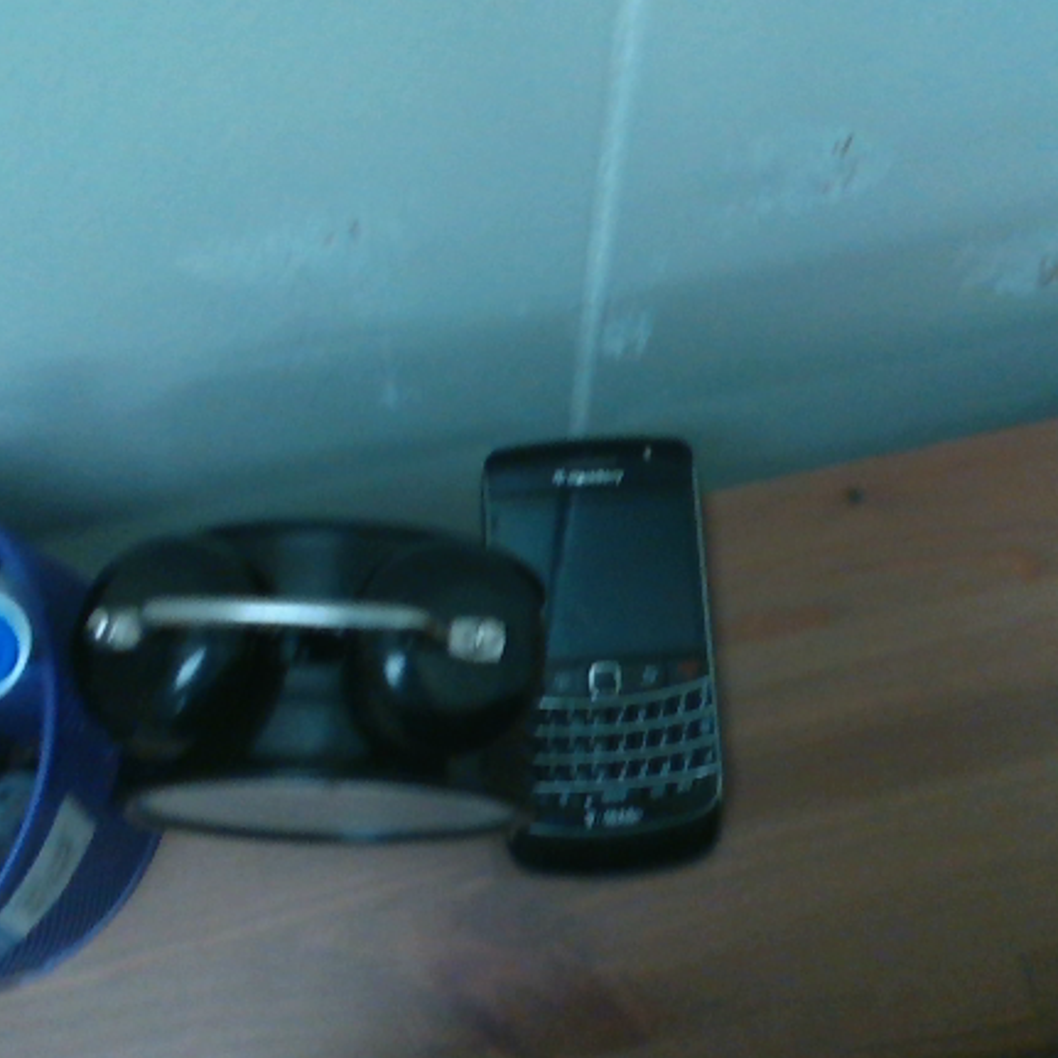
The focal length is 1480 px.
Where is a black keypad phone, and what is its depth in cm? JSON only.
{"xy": [612, 651], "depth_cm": 39.7}
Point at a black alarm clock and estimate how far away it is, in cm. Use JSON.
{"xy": [305, 676], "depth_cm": 30.9}
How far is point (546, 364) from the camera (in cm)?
38.3
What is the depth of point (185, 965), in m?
0.389
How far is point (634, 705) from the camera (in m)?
0.394
